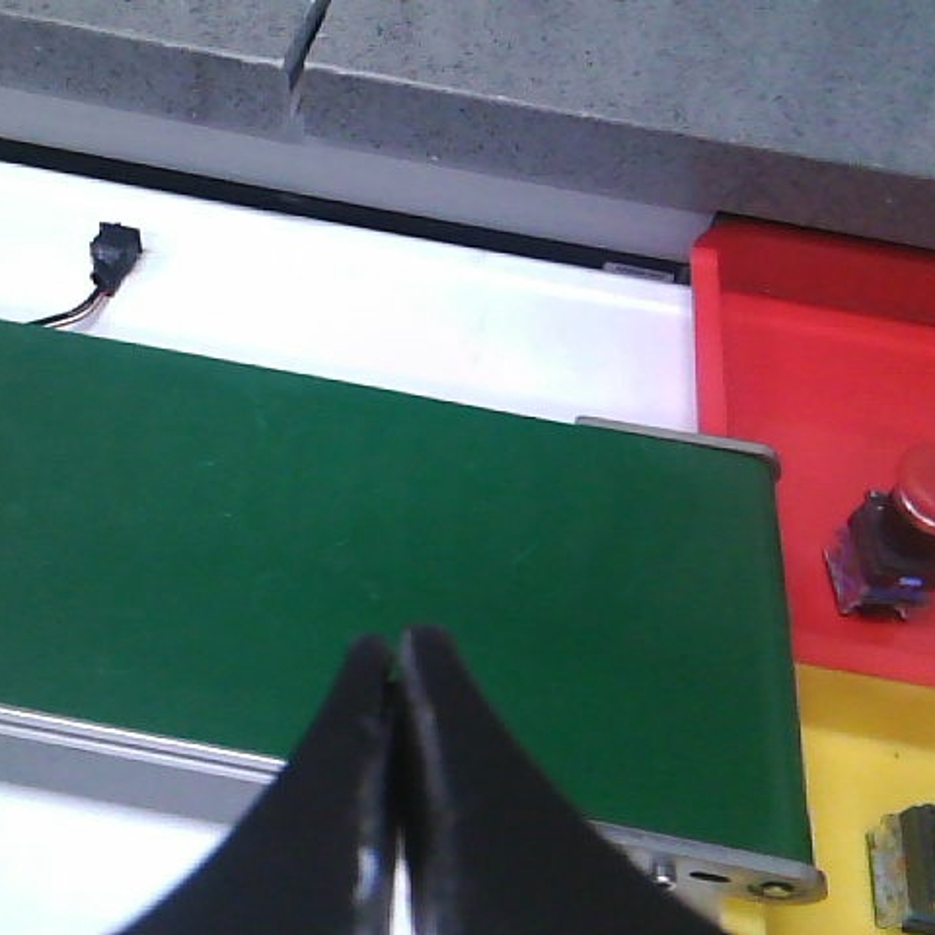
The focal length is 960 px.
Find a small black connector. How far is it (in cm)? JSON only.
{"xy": [115, 248], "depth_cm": 49.3}
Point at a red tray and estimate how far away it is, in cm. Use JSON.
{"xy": [848, 351], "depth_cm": 50.5}
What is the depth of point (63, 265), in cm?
50.0
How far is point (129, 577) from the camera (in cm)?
31.3
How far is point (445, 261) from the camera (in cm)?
52.6
